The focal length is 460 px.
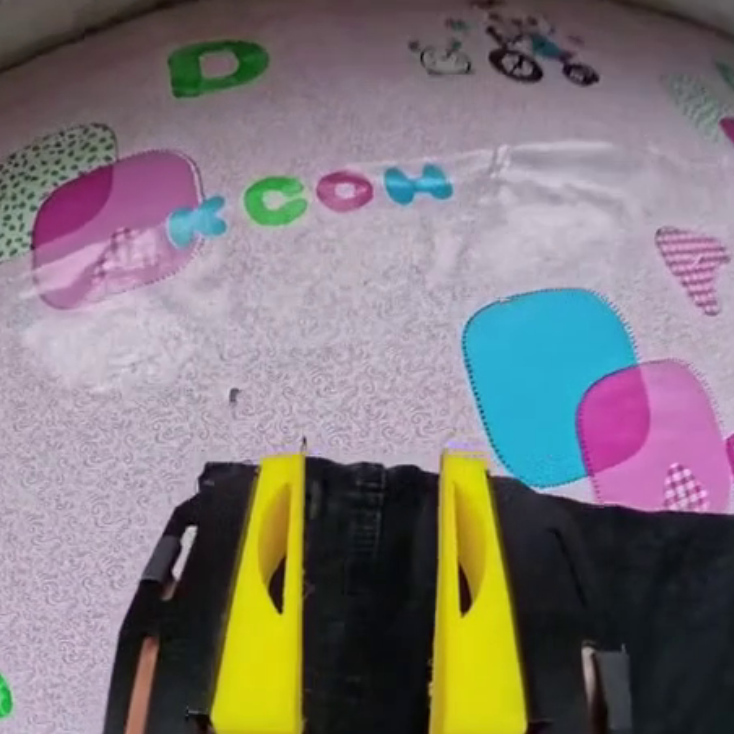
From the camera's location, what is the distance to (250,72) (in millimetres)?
405

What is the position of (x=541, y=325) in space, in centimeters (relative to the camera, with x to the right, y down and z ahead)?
(13.2, -3.5, 34.0)

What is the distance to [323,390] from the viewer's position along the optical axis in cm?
30.8

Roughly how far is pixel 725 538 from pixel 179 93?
1.991 feet

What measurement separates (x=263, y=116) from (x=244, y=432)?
0.936ft

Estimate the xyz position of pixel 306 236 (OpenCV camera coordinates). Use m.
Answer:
(-0.045, -0.100, 0.346)

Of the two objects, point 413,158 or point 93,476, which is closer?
point 93,476

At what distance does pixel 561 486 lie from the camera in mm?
300

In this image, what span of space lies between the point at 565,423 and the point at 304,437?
187mm

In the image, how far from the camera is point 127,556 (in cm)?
26.1

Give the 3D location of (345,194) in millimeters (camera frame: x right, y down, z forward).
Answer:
(-17, -139, 362)

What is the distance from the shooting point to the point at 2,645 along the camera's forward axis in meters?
0.23

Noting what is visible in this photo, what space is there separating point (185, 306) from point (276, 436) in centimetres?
11.9

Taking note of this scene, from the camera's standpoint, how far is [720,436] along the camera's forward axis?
12.96 inches

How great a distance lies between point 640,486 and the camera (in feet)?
1.01

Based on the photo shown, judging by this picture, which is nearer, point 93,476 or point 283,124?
point 93,476

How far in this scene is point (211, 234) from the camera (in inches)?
13.45

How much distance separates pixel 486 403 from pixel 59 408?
1.008ft

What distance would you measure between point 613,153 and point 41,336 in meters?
0.54

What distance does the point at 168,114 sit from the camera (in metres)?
0.38
